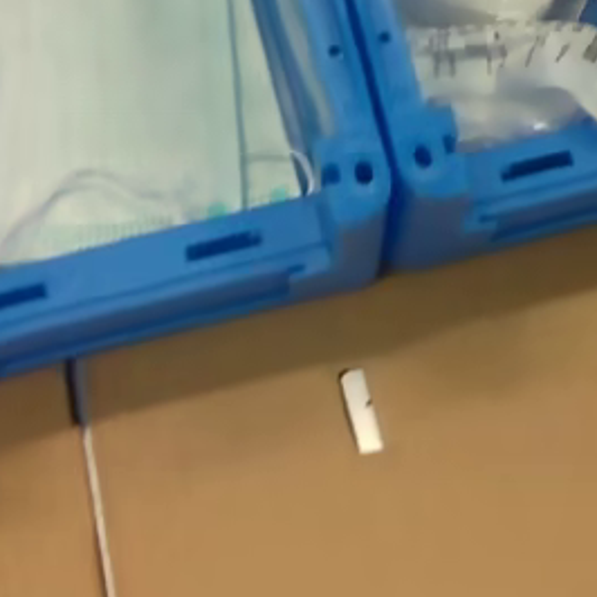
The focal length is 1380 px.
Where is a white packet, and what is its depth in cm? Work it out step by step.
Pixel: (515, 81)
Endpoints: (530, 24), (537, 131)
Apparent size = √((537 - 530)² + (131 - 24)²) = 107 px
True size ≈ 3.3 cm
Distance = focal length × true size / apparent size = 1380 × 3.3 / 107 = 42.6 cm
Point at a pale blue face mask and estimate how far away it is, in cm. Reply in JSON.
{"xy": [102, 70], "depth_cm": 44.2}
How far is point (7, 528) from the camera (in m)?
0.402
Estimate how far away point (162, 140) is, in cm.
43.4
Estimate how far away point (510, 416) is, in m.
0.414
